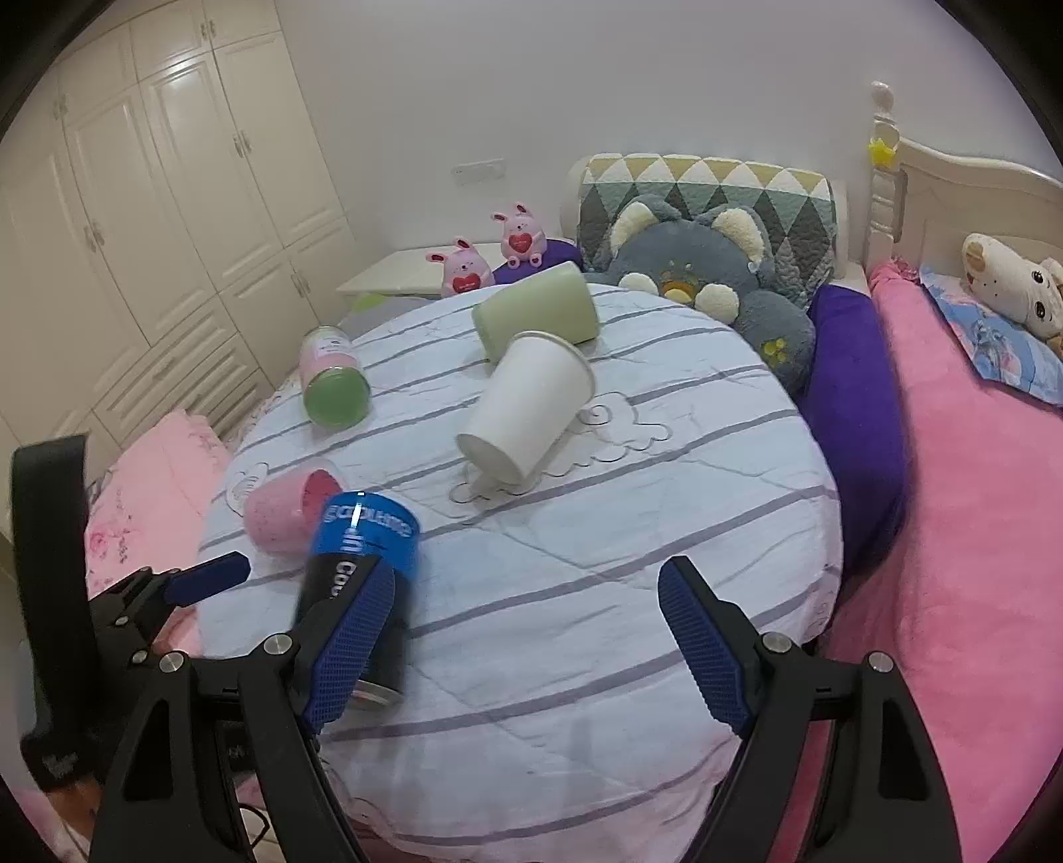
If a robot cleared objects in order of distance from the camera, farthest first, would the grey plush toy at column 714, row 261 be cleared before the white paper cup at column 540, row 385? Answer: Yes
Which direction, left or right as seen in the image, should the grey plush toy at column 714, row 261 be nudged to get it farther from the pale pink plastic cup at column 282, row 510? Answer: Right
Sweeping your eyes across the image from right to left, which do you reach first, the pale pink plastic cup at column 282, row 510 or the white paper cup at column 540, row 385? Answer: The white paper cup
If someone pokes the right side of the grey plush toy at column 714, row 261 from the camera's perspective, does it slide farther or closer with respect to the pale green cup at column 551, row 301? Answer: Closer
